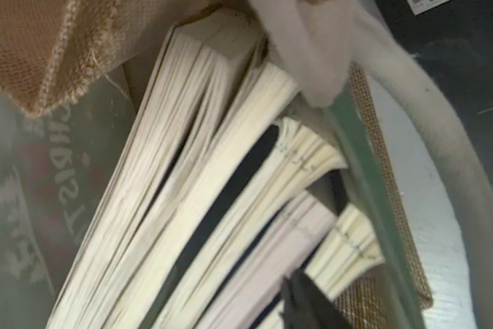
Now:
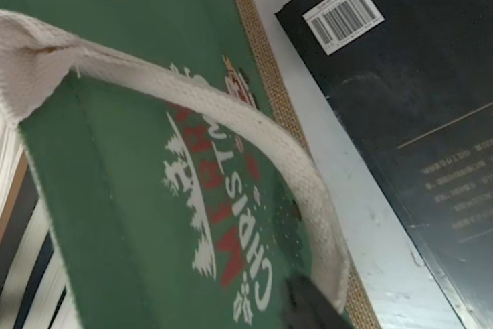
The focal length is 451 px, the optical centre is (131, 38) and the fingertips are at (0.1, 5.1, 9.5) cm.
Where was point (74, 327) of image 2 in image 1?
[245, 313]
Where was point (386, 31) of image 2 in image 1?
out of view
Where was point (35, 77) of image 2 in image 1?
[316, 36]
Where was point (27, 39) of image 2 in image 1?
out of view
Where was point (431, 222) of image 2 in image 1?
out of view
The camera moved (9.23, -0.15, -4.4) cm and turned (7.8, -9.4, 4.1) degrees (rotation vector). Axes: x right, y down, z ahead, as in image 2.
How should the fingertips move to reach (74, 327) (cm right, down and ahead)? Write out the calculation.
Same point in image 1: (245, 313)
Lens distortion: small
Without the rotation = (245, 313) rotated by (-7.8, 9.4, -4.1) degrees = (371, 415)
Parallax in x = 371 − 74 = 297 px
Pixels from centre = 371 − 131 = 240 px
Depth = (focal length × move right − pixels from centre × move ahead) / parallax = (451 × 9.23 − 240 × (-4.4)) / 297 = (4162.73 − (-1056)) / 297 = 5218.73 / 297 = 17.6 cm
Right of the camera ≈ -2.2 cm
Down from the camera ≈ 10.5 cm
From the fingertips = (right, down, depth) − fingertips = (-2.2, 10.5, 17.6) − (0.1, 5.1, 9.5) = (-2.3, 5.4, 8.1) cm
Would the fingertips close on that exact spot? no
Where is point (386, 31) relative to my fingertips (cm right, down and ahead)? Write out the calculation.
Same point in image 1: out of view, so can't triangulate
Estimated depth ≈ 27.1 cm
Right of the camera = (x − centre x) × depth / focal length = (386 − 131) × 27.1 / 451 = 15.3 cm
Down from the camera = (y − centre y) × depth / focal length = (31 − 38) × 27.1 / 451 = -0.4 cm
From the fingertips = (right, down, depth) − fingertips = (15.3, -0.4, 27.1) − (0.1, 5.1, 9.5) = (15.2, -5.5, 17.6) cm
Would the fingertips close on that exact spot? no
